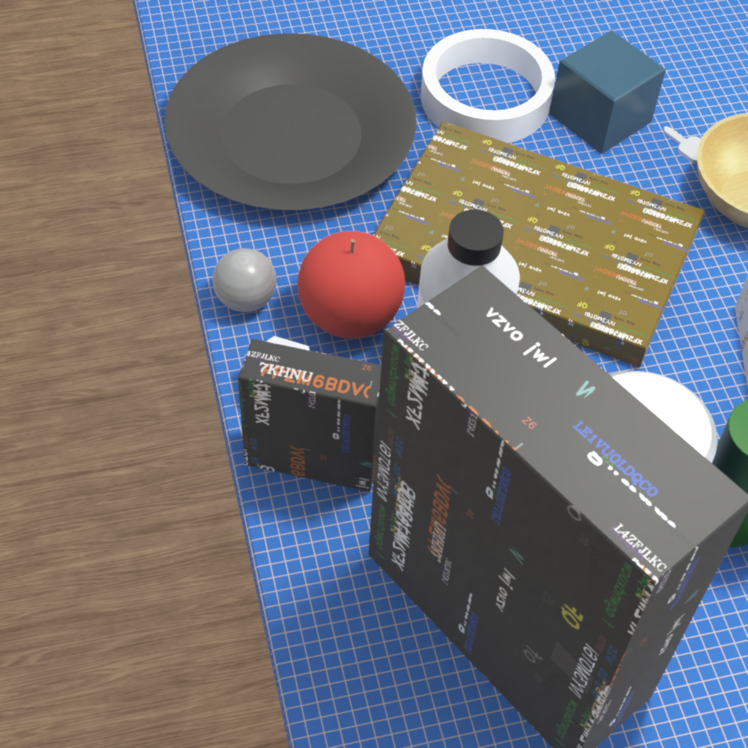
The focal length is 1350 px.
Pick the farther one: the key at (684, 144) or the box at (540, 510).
key

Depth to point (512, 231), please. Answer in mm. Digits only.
879

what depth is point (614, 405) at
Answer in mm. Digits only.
574

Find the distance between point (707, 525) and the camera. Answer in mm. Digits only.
541

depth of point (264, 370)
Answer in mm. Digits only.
724

